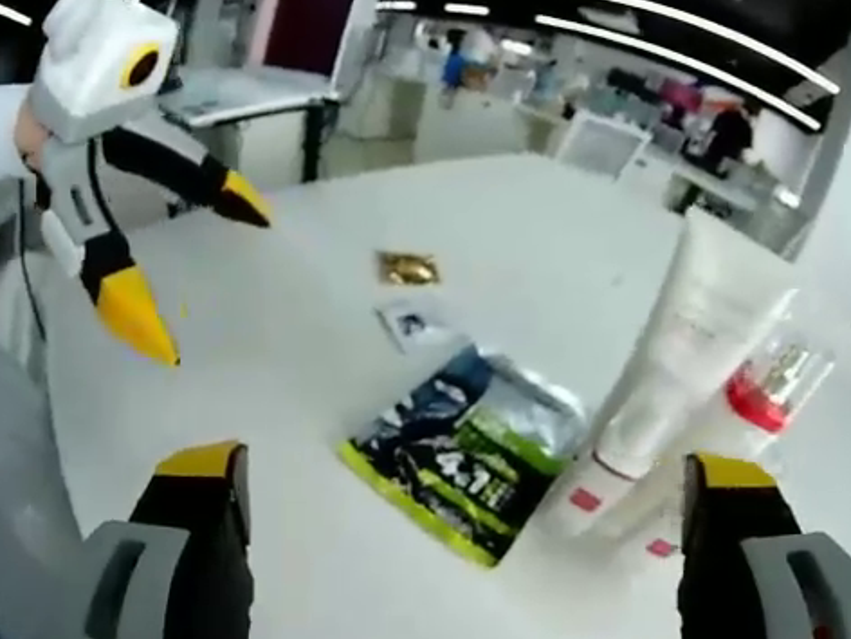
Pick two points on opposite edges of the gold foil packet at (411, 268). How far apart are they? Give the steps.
Physical span ≈ 6.2 cm
Edges: (379, 268), (437, 268)
Apparent span = 437 − 379 = 58 px
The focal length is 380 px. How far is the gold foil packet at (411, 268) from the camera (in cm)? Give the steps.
Distance from the camera = focal length × physical span ÷ apparent span = 380 × 6.2 ÷ 58 = 40.6 cm
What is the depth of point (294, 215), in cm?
45.3
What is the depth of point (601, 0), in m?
3.085
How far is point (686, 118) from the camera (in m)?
3.256
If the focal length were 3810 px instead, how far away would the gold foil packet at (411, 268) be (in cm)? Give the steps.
Distance from the camera = focal length × physical span ÷ apparent span = 3810 × 6.2 ÷ 58 = 407.3 cm
